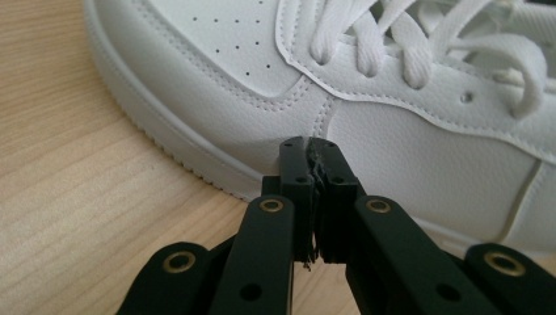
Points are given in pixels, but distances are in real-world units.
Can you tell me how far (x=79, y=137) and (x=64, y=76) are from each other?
3.0 cm

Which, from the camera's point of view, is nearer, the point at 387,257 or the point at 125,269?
the point at 387,257

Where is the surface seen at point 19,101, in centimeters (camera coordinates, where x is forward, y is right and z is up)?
(11.7, -10.8, 2.3)

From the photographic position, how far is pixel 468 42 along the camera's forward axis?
0.308ft

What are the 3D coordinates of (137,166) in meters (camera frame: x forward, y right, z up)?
(0.127, -0.063, -0.004)

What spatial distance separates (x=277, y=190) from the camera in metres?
0.085

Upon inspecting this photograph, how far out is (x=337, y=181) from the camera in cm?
8.0

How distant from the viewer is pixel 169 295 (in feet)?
0.165

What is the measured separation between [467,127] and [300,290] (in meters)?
0.100

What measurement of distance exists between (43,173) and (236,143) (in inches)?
3.12

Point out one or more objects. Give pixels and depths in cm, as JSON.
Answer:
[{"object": "white leather side panel", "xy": [407, 151], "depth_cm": 10.4}]

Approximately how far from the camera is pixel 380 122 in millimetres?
102

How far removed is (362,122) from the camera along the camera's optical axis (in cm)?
10.3

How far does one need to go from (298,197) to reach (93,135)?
10.0 centimetres

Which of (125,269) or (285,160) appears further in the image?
(125,269)

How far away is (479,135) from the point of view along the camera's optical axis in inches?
3.80

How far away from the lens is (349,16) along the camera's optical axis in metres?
0.096

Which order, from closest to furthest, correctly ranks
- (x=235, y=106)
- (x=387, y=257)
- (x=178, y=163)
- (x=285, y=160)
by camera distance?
(x=387, y=257) → (x=285, y=160) → (x=235, y=106) → (x=178, y=163)
